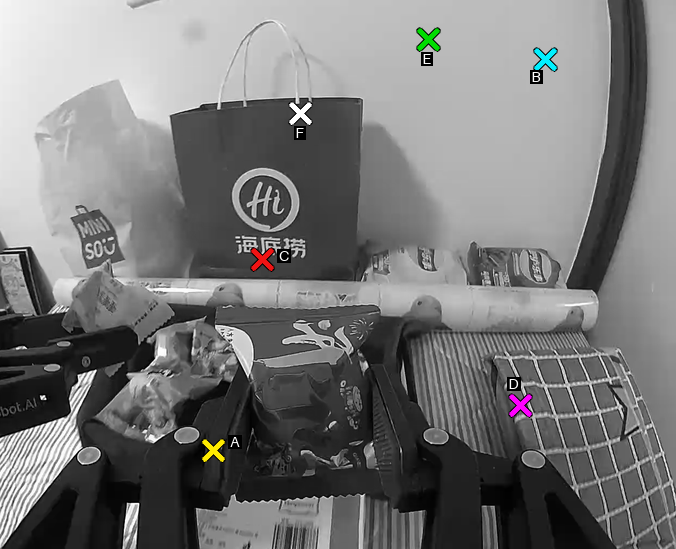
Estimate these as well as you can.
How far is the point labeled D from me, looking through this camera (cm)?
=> 28 centimetres.
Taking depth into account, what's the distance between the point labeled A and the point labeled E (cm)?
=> 52 centimetres.
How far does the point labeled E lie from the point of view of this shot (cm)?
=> 38 centimetres.
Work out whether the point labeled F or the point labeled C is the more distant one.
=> The point labeled C.
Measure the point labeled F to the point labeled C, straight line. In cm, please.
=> 20 centimetres.
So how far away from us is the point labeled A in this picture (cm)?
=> 7 centimetres.
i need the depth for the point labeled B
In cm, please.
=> 37 centimetres.
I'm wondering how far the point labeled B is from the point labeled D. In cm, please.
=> 51 centimetres.
